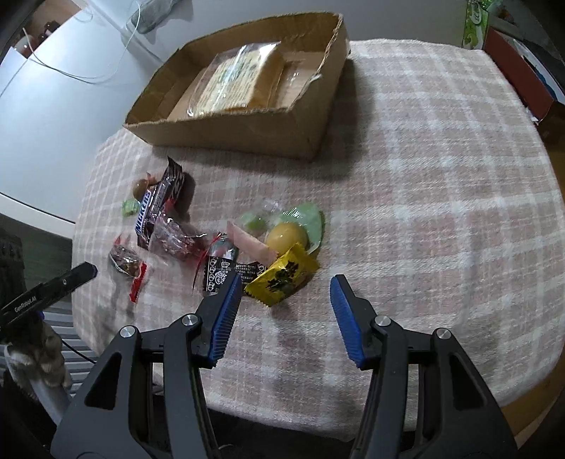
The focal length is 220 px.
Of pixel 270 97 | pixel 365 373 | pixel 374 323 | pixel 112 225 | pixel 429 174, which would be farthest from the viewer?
pixel 112 225

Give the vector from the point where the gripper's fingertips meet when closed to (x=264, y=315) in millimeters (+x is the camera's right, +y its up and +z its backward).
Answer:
(-15, -32, -21)

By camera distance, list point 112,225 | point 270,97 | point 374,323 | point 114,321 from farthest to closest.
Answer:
point 112,225, point 114,321, point 270,97, point 374,323

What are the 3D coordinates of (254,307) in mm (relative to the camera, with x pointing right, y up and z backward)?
(-22, -63, -154)

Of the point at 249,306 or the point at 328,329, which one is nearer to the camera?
the point at 328,329

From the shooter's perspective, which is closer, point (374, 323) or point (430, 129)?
point (374, 323)

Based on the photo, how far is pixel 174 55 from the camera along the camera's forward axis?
23.2 centimetres

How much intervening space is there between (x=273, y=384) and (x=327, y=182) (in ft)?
0.533

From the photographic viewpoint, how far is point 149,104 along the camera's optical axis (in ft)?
0.777

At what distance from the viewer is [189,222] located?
0.200 m

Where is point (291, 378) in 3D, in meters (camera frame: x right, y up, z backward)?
(0.006, -0.114, -0.130)

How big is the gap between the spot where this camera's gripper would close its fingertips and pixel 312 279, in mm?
25

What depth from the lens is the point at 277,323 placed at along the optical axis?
0.146m

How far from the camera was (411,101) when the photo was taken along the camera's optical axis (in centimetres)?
15.7

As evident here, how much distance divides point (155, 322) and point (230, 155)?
19.1cm

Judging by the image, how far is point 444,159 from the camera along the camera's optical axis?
0.135m

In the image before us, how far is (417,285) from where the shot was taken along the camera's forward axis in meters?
0.120

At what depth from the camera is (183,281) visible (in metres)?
0.182

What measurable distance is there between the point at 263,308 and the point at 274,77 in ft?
0.711

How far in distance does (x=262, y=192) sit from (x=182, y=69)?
275mm

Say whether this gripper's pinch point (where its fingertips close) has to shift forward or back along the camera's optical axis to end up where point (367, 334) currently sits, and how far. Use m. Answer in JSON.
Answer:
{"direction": "back", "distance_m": 0.065}

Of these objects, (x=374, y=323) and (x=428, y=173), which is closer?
(x=374, y=323)

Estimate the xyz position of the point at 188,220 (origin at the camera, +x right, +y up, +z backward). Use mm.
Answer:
(-94, 3, -201)

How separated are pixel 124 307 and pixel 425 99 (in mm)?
409

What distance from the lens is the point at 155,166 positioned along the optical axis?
0.818 feet

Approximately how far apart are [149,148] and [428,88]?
1.213 ft

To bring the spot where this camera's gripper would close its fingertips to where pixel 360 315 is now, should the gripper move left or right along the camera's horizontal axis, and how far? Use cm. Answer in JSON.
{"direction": "right", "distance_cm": 2.8}
